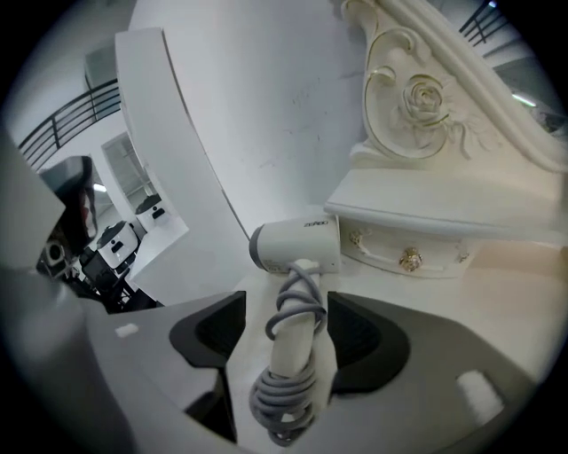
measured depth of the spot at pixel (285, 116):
9.9in.
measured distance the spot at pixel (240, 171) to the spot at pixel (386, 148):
18.1in.
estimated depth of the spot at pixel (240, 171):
18.6in.
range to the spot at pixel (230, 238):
28.3in.
